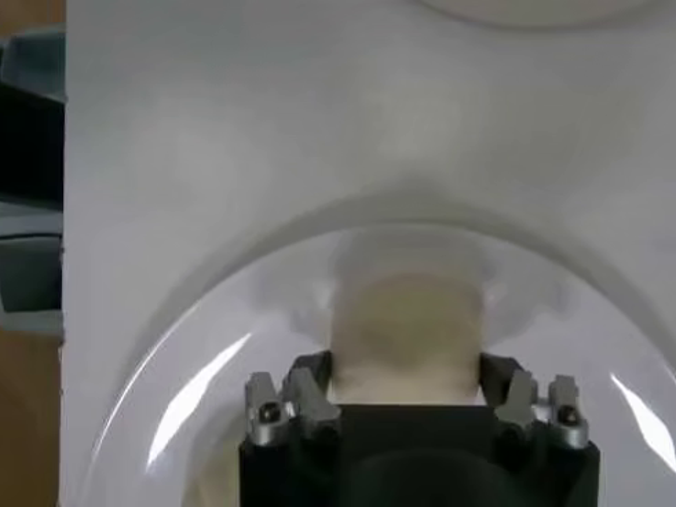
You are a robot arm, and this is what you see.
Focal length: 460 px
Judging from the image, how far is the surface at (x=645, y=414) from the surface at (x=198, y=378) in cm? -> 22.7
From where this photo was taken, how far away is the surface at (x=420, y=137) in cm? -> 26.1
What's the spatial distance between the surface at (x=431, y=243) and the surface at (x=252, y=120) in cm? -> 13.0
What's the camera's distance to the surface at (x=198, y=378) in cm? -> 23.9
